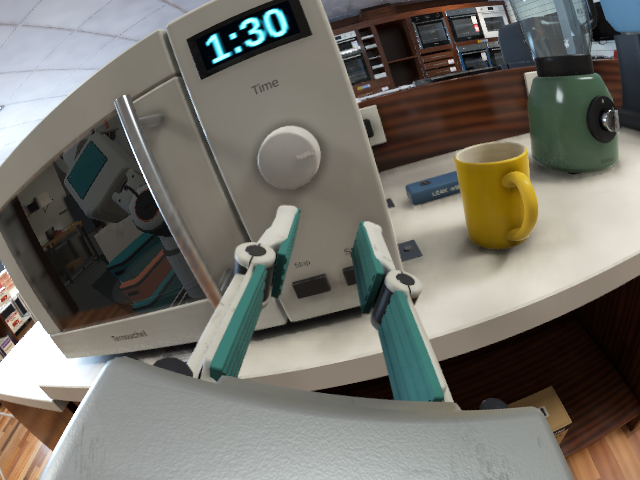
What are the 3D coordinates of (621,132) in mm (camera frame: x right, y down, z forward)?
(677, -241, 437)

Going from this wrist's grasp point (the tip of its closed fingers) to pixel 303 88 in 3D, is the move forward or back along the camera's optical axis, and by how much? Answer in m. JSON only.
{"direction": "forward", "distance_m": 0.021}

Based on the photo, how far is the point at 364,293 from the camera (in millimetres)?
143

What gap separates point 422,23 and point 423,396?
5.644 metres

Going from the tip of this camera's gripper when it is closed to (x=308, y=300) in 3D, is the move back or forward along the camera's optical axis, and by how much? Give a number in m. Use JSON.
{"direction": "forward", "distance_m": 0.095}

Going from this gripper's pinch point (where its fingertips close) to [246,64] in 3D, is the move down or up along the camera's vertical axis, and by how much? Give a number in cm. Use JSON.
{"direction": "up", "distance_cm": 12.3}

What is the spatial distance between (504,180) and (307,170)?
18.3 cm

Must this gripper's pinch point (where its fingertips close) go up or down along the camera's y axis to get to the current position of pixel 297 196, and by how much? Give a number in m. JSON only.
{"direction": "up", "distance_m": 0.035}

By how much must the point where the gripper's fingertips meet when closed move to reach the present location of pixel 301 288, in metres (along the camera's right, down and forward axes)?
(-0.019, 0.037, 0.085)

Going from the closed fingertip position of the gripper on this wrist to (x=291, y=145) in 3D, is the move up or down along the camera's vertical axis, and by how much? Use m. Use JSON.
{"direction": "up", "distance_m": 0.063}

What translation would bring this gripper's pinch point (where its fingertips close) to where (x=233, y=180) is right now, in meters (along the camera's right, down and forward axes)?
(-0.068, -0.048, 0.050)

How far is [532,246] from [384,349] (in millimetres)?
249

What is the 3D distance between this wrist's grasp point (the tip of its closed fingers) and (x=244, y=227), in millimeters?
102

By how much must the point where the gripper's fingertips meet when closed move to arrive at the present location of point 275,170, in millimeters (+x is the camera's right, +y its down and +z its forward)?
(-32, -48, 25)

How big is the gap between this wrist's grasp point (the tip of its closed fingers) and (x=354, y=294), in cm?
10.5

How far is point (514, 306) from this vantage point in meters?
0.218

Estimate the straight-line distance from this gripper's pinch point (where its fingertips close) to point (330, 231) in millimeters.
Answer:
67

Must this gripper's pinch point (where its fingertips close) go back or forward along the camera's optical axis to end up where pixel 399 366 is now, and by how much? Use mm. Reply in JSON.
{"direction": "back", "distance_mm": 70}

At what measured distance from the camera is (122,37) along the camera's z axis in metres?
2.122

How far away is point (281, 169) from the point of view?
0.197 m
